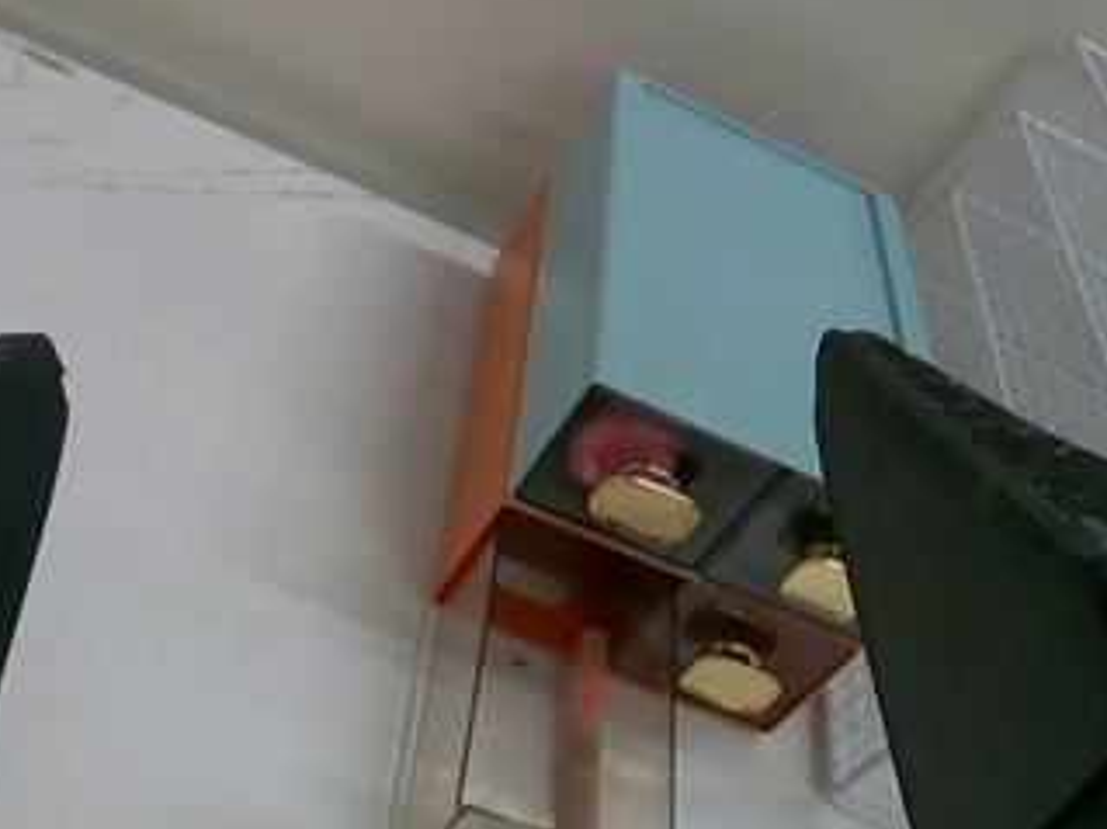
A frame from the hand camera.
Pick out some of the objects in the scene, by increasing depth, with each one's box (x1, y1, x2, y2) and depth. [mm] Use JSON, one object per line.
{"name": "red round object", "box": [566, 409, 680, 489], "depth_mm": 494}
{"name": "small drawer cabinet", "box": [437, 73, 927, 728], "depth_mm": 521}

